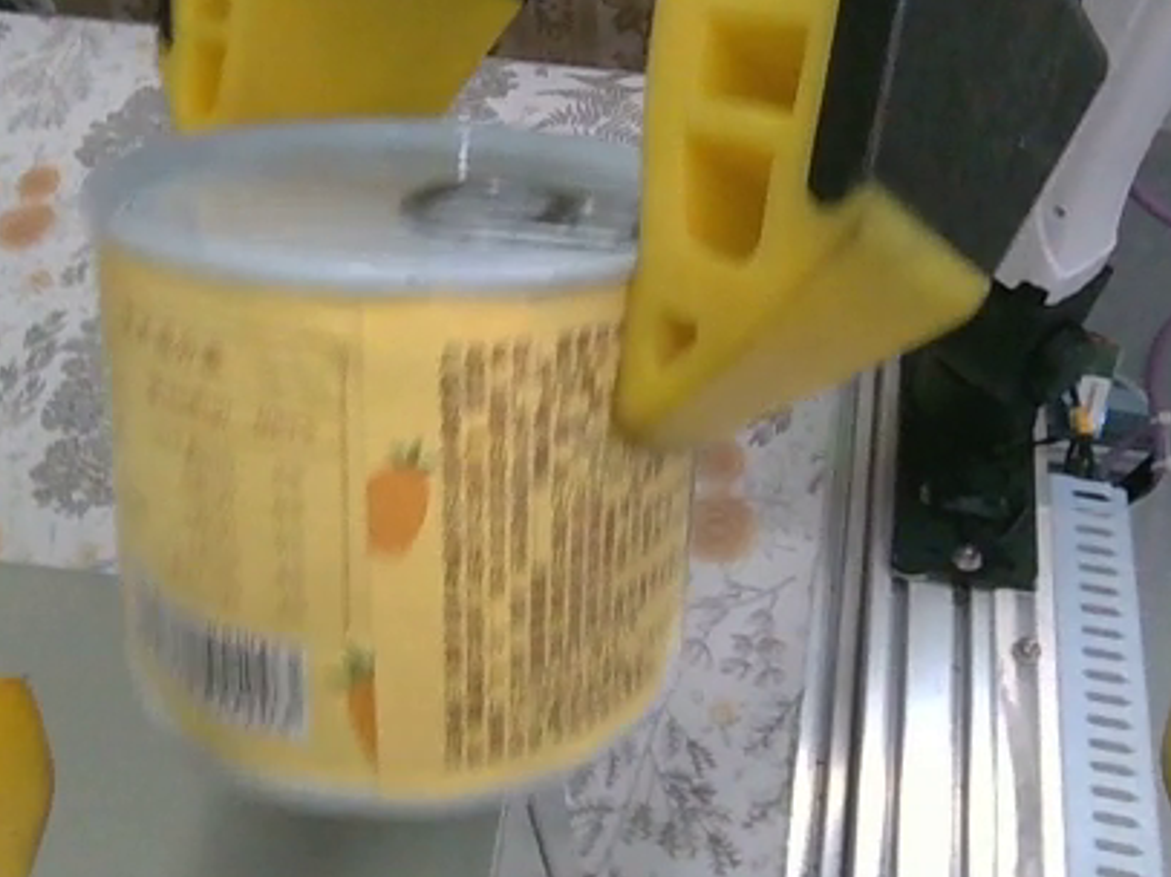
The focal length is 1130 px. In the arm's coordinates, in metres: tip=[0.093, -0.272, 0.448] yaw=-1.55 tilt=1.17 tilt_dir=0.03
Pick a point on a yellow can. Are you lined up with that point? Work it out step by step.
Yellow can: at (405, 555)
Where the gripper would land if it went straight down: below the image
Offset right in the image ≈ -0.019 m
Offset up in the image ≈ 0.018 m
Image right, in the arm's axes = (cos(yaw), sin(yaw)) = (cos(-1.55), sin(-1.55)) = (0.021, -1.000)
Image up, in the arm's axes = (-sin(yaw), cos(yaw)) = (1.000, 0.021)
Move = offset right × image right + offset up × image up = -0.019 × (0.021, -1.000) + 0.018 × (1.000, 0.021) = (0.018, 0.019) m
Target = tip + move = (0.093, -0.272) + (0.018, 0.019) = (0.111, -0.253) m
Distance to move = √(0.018² + 0.019²) = 0.026 m
Lined up (within 0.02 m)? 0.026 ≥ 0.02, so no
